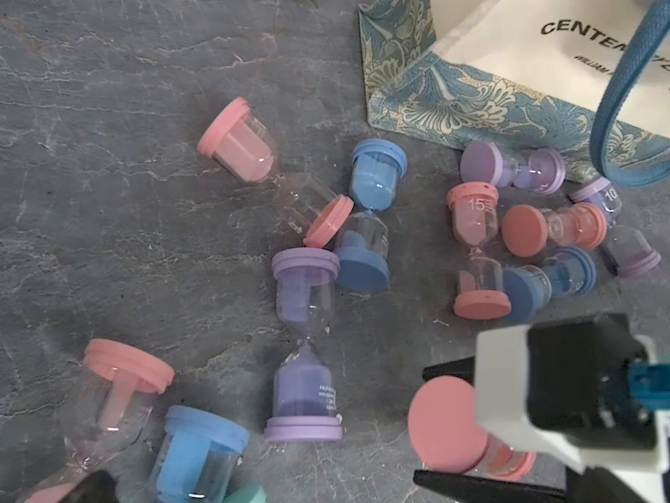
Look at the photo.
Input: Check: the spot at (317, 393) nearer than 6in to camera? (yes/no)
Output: No
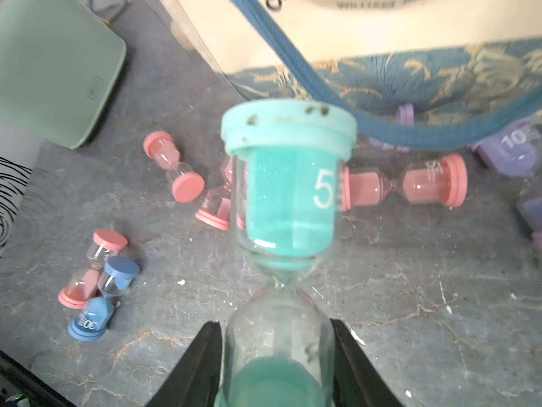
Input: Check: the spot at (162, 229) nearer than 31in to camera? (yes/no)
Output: Yes
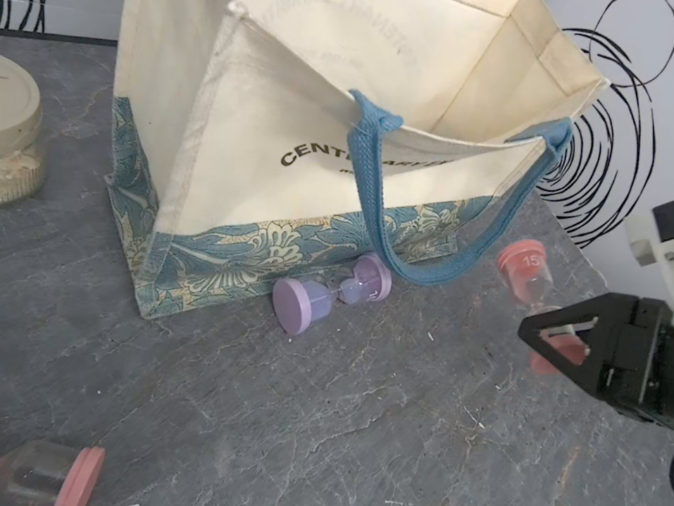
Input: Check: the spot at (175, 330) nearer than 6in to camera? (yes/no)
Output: No
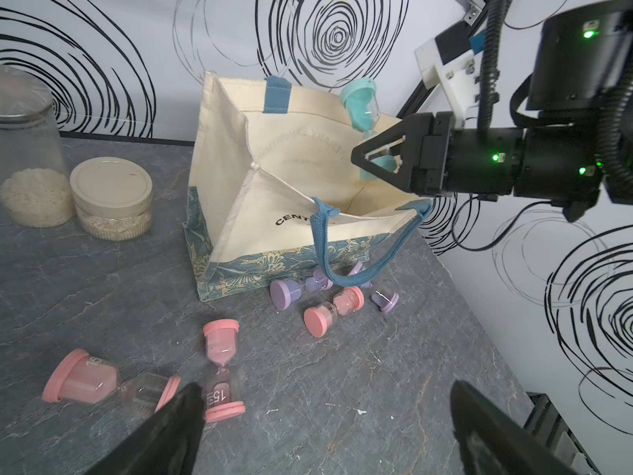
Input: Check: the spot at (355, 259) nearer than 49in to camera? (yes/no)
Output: Yes
